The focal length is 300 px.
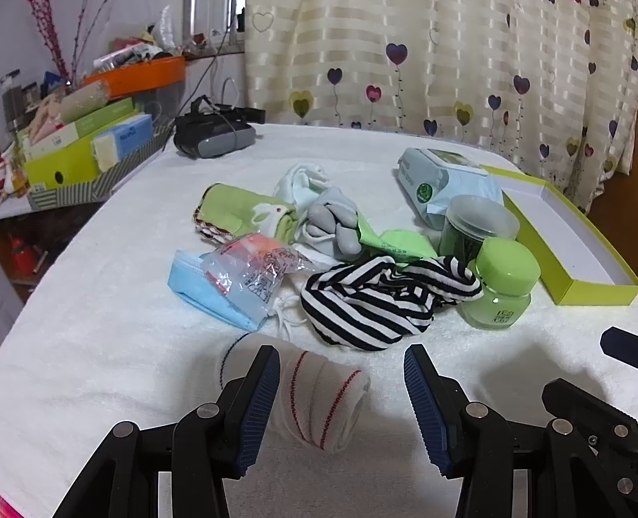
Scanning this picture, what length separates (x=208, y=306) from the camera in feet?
0.678

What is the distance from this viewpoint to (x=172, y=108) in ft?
2.410

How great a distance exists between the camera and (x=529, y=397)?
0.519 feet

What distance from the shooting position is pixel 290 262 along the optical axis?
7.92 inches

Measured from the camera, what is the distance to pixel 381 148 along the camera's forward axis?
1.723 ft

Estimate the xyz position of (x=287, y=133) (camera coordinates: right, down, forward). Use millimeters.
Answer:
(-67, -254, 575)

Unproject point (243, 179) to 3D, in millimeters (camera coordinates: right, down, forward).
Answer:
(-105, -111, 403)

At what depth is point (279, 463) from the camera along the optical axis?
0.442 ft

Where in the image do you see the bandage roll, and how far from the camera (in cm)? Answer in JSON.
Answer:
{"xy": [315, 394], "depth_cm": 12.2}

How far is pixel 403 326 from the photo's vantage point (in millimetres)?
183

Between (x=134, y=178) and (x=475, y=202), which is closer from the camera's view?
(x=475, y=202)

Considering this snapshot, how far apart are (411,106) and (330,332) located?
30.35 inches

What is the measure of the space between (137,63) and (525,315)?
0.897 metres

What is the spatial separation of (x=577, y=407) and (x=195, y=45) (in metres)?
1.027

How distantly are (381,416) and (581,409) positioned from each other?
113 millimetres

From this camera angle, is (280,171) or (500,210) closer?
(500,210)

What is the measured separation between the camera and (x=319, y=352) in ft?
0.637

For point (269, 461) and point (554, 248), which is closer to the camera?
point (269, 461)
